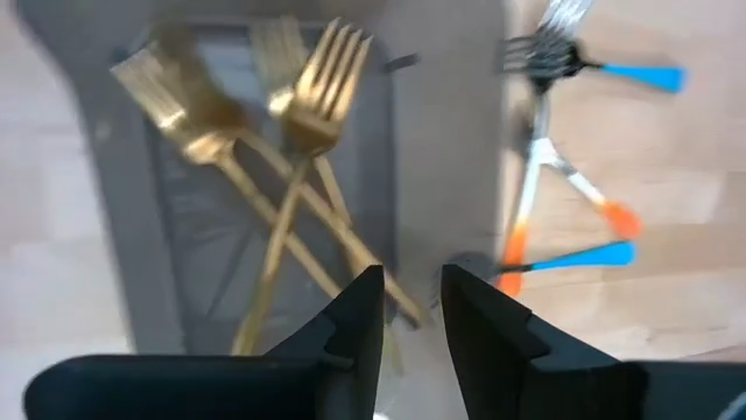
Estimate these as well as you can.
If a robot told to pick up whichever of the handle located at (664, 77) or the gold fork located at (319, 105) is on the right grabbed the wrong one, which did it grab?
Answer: The gold fork.
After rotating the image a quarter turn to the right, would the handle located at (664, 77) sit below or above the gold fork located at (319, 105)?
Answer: Below.
